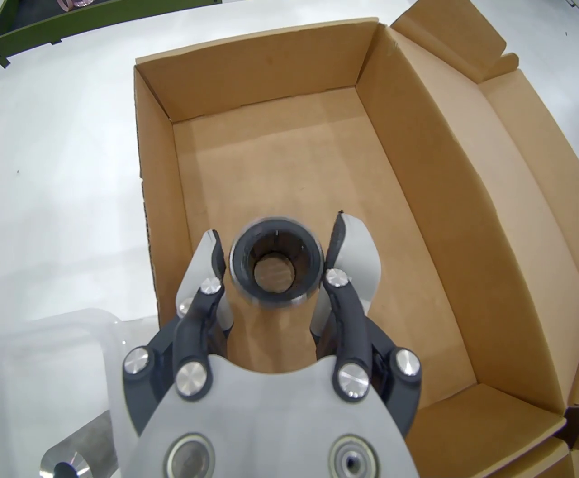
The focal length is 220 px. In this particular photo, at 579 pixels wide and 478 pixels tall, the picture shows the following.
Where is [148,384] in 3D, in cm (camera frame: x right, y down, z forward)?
(-4.0, 4.5, 6.0)

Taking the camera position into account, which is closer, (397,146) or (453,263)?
(453,263)

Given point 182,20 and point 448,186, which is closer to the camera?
point 448,186

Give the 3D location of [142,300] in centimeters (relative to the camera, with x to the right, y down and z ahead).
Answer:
(-11.7, 5.8, 17.5)

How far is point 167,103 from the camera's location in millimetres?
190

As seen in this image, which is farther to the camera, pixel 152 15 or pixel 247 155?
pixel 152 15

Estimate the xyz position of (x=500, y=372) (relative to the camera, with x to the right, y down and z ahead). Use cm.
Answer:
(15.7, 10.2, 13.9)

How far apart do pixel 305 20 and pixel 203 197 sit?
271mm

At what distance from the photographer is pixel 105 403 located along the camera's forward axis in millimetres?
154

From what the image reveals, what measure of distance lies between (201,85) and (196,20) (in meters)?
0.17

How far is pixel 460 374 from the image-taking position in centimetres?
16.0

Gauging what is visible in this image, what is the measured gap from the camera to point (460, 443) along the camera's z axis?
11.5cm

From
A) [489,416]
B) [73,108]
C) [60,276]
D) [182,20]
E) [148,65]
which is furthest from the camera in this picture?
[182,20]

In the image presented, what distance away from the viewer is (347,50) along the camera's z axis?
0.19m

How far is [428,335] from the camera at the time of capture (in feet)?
0.55

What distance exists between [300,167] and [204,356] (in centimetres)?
17.5

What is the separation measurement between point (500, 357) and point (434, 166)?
14.6 cm

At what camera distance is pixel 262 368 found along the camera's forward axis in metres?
0.16

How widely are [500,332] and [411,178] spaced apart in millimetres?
132

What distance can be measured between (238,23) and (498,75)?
0.35 metres

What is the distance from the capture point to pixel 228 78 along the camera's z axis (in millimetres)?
185

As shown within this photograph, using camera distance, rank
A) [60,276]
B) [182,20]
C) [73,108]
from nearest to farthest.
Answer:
[60,276], [73,108], [182,20]

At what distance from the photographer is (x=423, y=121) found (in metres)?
0.16
